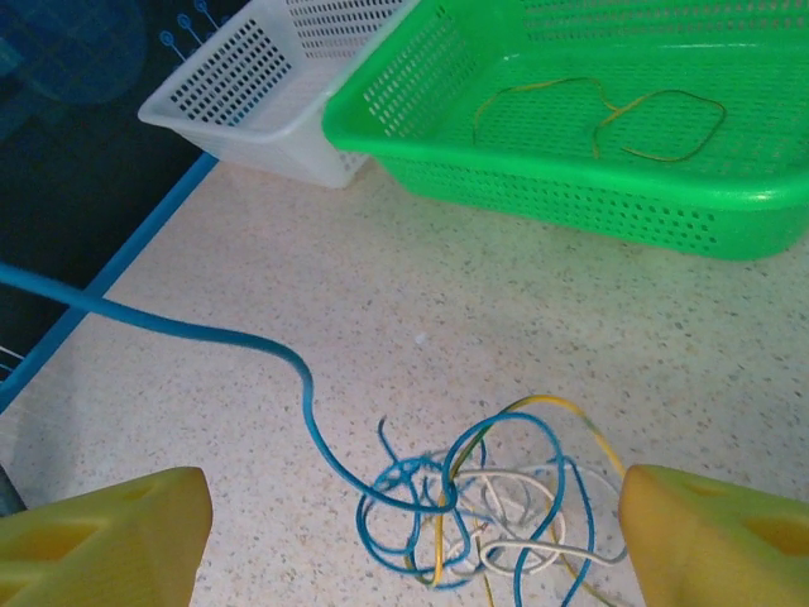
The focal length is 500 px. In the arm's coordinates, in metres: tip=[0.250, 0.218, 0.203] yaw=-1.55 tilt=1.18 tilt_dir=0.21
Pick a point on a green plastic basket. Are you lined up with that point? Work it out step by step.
Green plastic basket: at (735, 201)
Spot straight below the gripper: below the picture
Offset right in the picture ≈ 0.110 m
Offset up in the picture ≈ 0.135 m
Picture right, in the arm's axes = (cos(yaw), sin(yaw)) = (cos(-1.55), sin(-1.55)) = (0.021, -1.000)
Picture up, in the arm's axes = (-sin(yaw), cos(yaw)) = (1.000, 0.021)
Move = offset right × picture right + offset up × picture up = 0.110 × (0.021, -1.000) + 0.135 × (1.000, 0.021) = (0.137, -0.107) m
New position = tip + move = (0.250, 0.218) + (0.137, -0.107) = (0.387, 0.111) m
Length of the move = √(0.137² + (-0.107)²) = 0.174 m
Lined up (within 0.02 m)? 0.174 ≥ 0.02, so no
